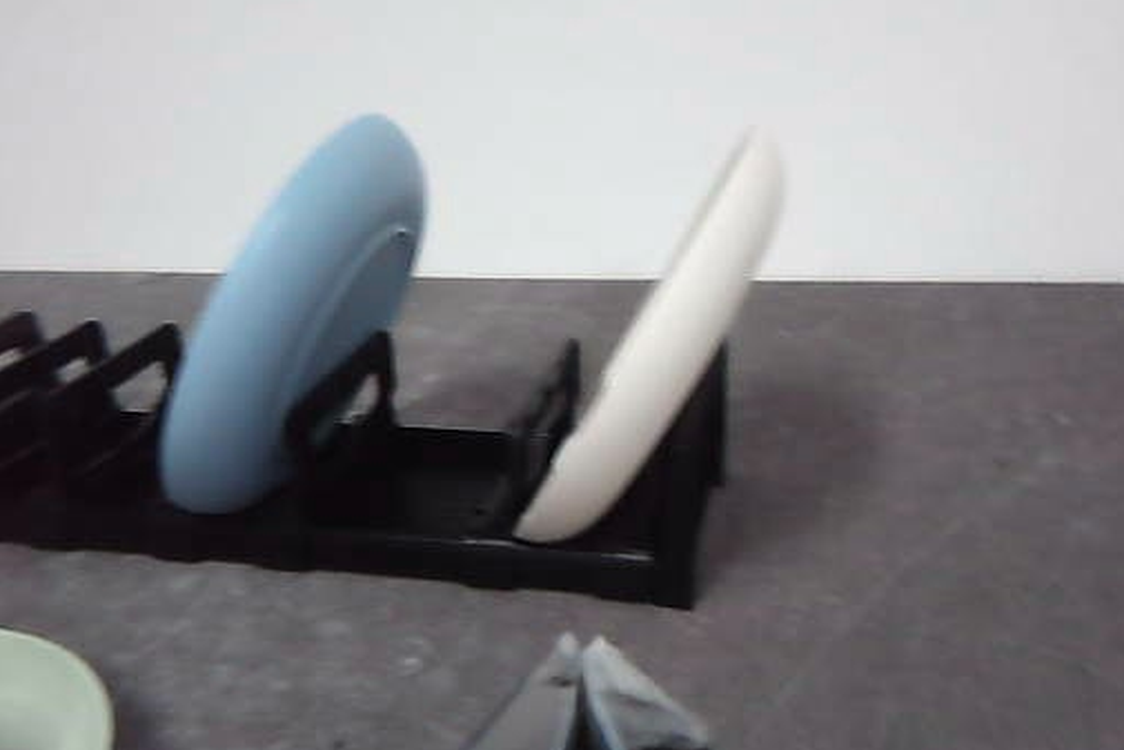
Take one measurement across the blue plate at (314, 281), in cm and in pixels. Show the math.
Physical size ≈ 17.6 cm
Opposite edges: (171, 501), (409, 145)
Size in the image = sqrt((409 - 171)^2 + (501 - 145)^2) = 428 px
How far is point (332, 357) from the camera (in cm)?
43.6
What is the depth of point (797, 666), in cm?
38.3
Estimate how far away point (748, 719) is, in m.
0.360
